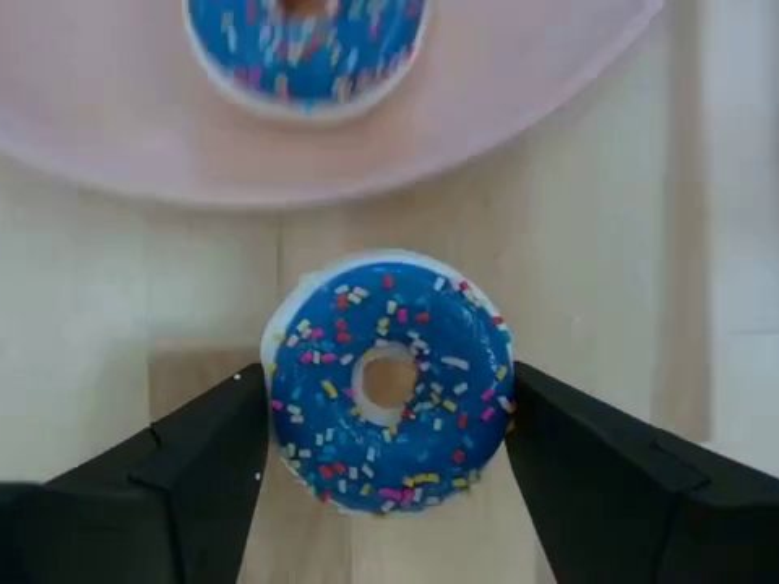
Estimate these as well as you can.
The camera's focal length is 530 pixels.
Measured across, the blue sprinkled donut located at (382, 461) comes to 4.1 centimeters.
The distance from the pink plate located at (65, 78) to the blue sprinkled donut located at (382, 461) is 9.6 centimeters.
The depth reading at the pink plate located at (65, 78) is 10.5 centimeters.
